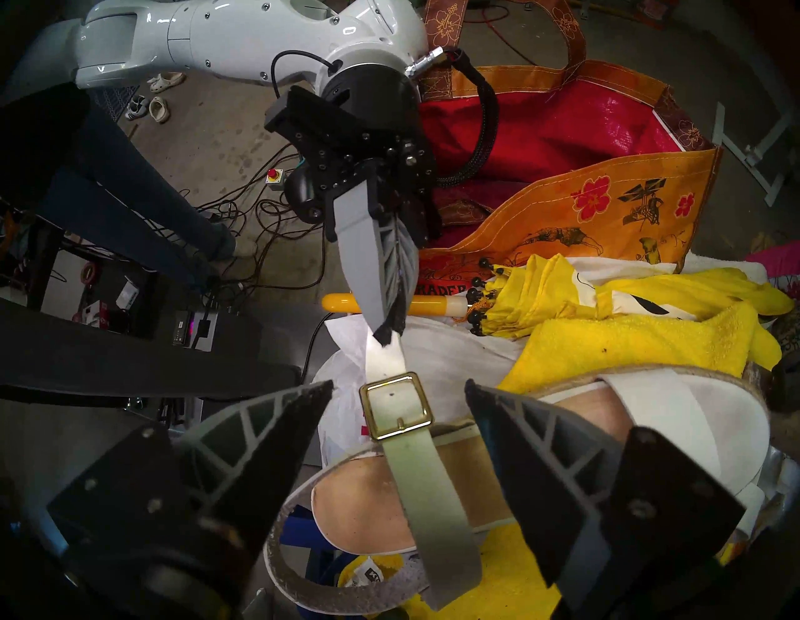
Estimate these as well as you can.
The real width of the stiff buckle is roughly 3 centimeters.
The distance from the camera to the stiff buckle is 13 centimeters.
